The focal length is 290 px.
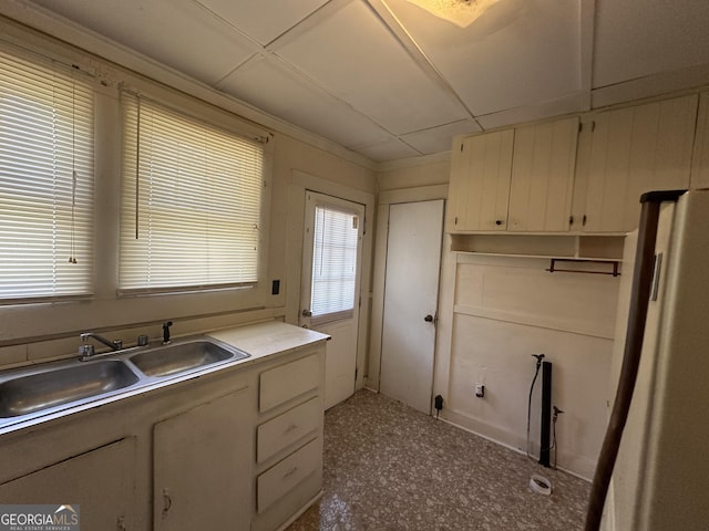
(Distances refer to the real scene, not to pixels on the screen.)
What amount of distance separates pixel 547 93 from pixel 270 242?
2.07m

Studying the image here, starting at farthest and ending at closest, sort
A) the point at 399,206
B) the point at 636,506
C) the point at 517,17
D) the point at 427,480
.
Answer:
1. the point at 399,206
2. the point at 427,480
3. the point at 517,17
4. the point at 636,506

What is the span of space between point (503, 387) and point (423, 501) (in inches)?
43.8

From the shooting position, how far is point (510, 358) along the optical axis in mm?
2414

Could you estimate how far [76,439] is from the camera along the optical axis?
3.25 ft

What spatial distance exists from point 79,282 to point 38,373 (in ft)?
1.38

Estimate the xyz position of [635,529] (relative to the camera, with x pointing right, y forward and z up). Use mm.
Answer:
(578, 602, -544)

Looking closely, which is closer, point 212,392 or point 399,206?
point 212,392

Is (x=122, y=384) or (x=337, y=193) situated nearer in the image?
(x=122, y=384)

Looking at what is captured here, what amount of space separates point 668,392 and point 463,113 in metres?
1.97

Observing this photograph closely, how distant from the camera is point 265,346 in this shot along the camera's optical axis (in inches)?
66.4

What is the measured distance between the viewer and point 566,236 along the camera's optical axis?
2.14 metres

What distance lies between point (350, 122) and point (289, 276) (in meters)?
1.32

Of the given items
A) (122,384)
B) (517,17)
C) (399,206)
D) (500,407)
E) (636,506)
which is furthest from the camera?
(399,206)

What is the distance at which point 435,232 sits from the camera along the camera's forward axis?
2.83 meters

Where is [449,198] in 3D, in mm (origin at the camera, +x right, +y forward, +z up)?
(799, 2465, 566)

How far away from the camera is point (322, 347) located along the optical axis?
6.20ft

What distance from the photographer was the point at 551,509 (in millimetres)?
1838

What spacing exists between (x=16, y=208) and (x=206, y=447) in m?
1.33

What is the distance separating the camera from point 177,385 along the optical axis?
122 centimetres

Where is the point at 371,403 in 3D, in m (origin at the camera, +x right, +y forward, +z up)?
(0.18, 3.03, -1.43)

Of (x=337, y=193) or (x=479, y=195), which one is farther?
(x=337, y=193)

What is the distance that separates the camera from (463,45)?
4.52 ft
